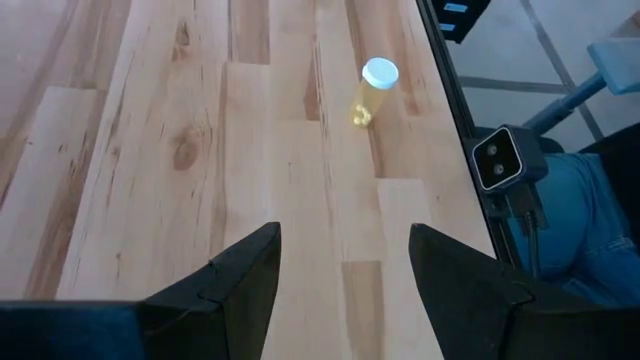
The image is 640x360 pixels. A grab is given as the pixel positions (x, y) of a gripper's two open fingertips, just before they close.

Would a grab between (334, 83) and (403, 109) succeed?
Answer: Yes

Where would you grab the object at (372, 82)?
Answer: [[343, 84], [395, 109]]

